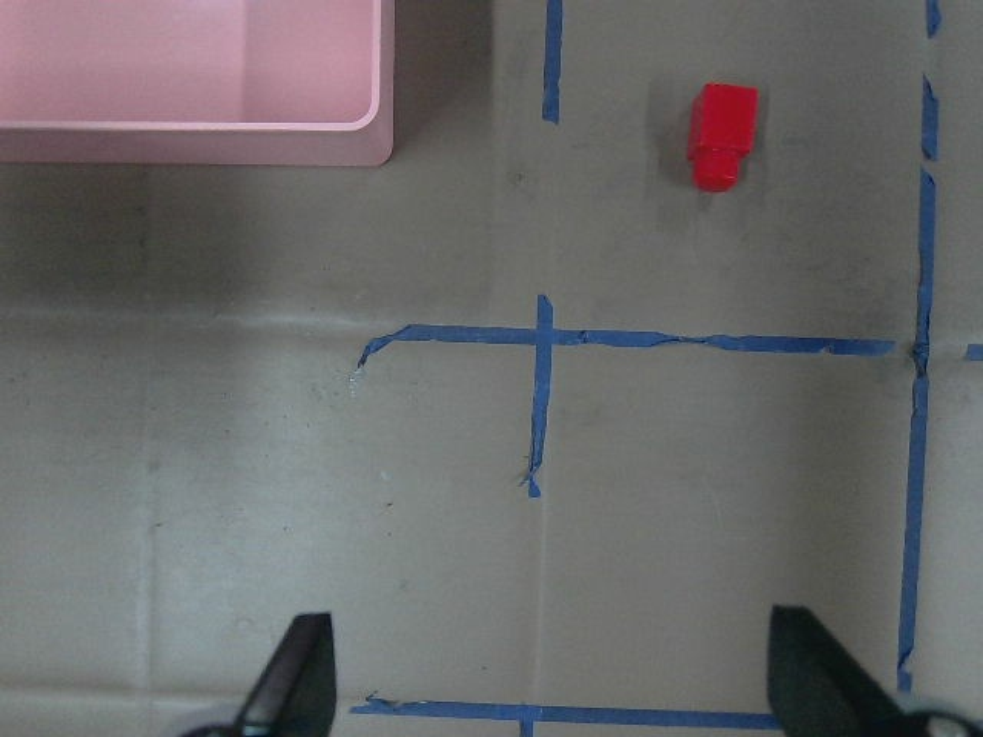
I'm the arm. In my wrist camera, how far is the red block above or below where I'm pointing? In the gripper frame, the vertical correction needed to align with the red block is 180 mm up.
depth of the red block The red block sits 415 mm from the camera.
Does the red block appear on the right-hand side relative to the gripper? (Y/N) Y
